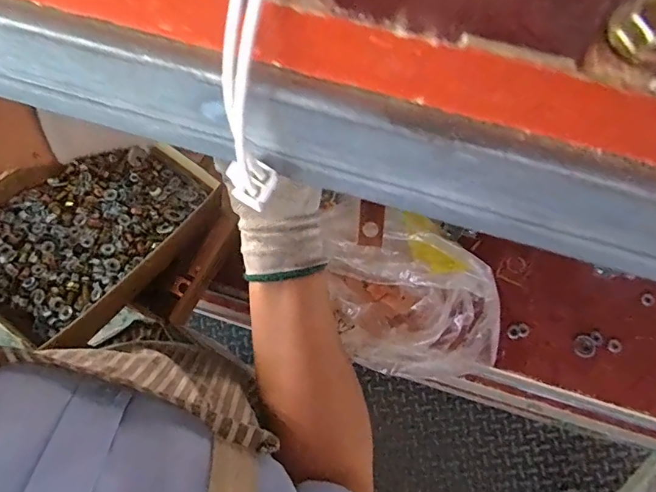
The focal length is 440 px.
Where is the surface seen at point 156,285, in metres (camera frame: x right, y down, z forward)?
(-0.164, 0.038, 0.407)

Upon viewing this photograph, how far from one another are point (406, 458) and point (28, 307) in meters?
1.24

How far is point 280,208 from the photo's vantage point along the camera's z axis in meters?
0.33

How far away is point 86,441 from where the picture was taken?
217 mm

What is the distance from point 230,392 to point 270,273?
91 mm

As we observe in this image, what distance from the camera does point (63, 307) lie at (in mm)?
335

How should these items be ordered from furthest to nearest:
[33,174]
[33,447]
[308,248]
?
[33,174]
[308,248]
[33,447]

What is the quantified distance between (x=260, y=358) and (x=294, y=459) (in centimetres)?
7.9

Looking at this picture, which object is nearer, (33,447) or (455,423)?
(33,447)

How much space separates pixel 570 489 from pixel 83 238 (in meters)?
1.47

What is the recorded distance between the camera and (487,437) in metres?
1.35

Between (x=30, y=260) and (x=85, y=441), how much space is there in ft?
0.66

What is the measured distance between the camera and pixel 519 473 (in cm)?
134.4

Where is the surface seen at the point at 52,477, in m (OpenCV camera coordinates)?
(-0.131, 0.111, 0.198)

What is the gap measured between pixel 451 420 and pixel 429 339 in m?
1.09

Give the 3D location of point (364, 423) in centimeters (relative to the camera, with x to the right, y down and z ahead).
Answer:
(2.7, 13.9, 34.8)

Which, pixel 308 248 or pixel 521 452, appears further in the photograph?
pixel 521 452

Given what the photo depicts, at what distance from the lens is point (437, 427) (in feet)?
4.45

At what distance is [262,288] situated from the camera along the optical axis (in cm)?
33.6

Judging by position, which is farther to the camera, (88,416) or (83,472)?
(88,416)

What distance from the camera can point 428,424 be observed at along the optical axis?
1348 mm

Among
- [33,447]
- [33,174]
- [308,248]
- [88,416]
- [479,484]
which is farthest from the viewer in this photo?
[479,484]

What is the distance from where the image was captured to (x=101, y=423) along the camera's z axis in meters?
0.23
